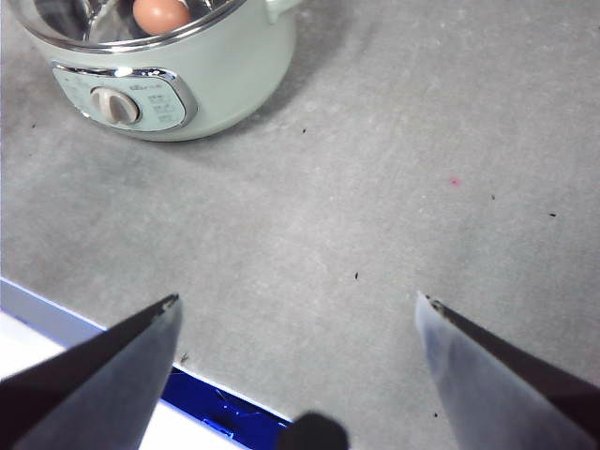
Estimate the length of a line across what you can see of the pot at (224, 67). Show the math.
Physical size: about 20.7 cm
Edge pixels: (52, 71), (286, 71)
Size in pixels = 286 - 52 = 234 px
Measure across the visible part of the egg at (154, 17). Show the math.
Physical size: about 5.4 cm
Edge pixels: (134, 17), (189, 17)
Size in pixels = 189 - 134 = 55 px
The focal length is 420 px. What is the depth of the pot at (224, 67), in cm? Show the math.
Depth = focal length * physical size / size in pixels = 420 * 20.7 / 234 = 37.2 cm
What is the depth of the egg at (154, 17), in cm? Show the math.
Depth = focal length * physical size / size in pixels = 420 * 5.4 / 55 = 41.2 cm
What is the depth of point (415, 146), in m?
0.42
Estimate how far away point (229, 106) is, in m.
0.40
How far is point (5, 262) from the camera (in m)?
0.40
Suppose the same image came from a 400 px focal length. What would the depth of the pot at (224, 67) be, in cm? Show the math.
Depth = focal length * physical size / size in pixels = 400 * 20.7 / 234 = 35.4 cm
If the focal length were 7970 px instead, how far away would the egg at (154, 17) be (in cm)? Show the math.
Depth = focal length * physical size / size in pixels = 7970 * 5.4 / 55 = 782.5 cm
